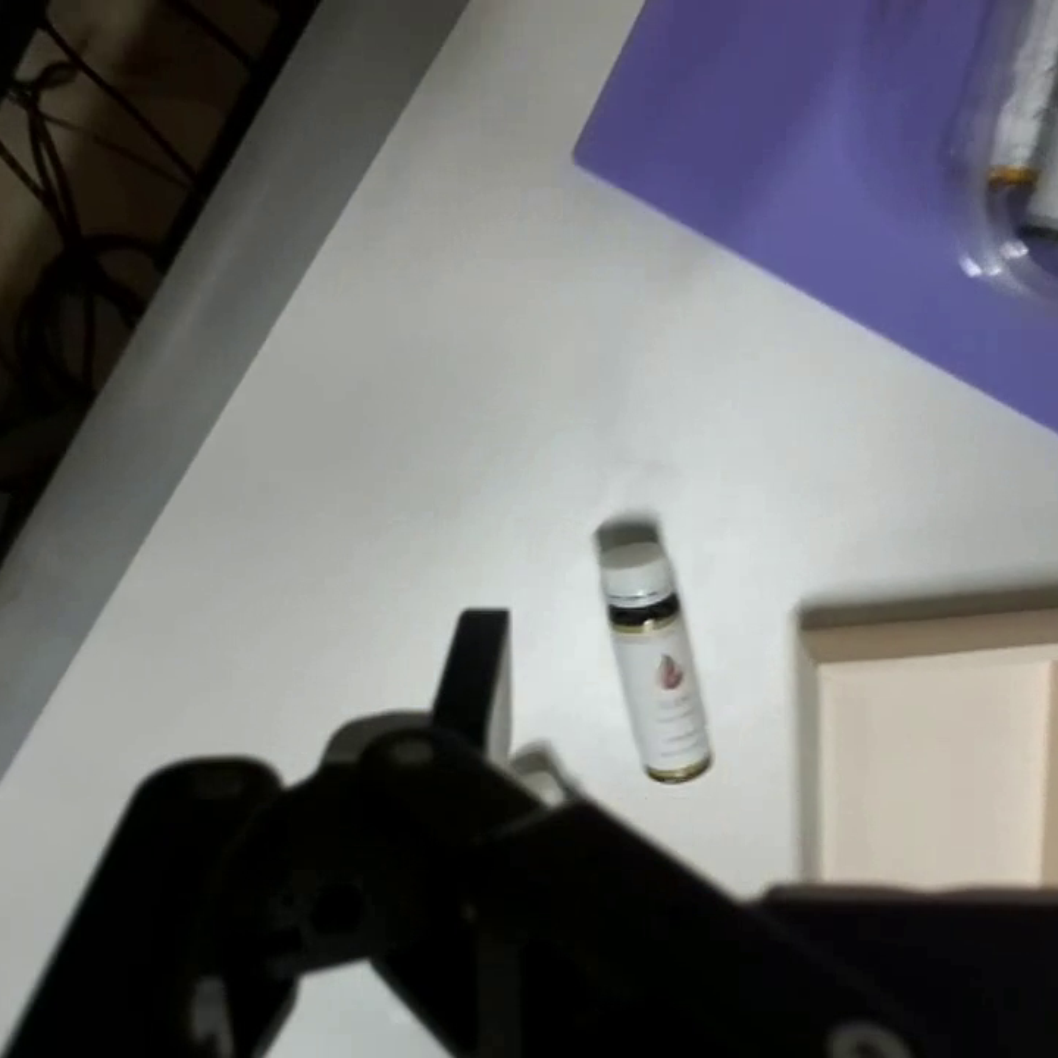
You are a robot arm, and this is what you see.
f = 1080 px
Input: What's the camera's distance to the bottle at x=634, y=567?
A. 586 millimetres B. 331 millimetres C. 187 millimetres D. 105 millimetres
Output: B. 331 millimetres
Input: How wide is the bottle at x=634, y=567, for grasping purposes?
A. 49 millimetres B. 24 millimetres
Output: B. 24 millimetres
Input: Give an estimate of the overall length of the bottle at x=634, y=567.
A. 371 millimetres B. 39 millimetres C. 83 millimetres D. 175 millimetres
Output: C. 83 millimetres
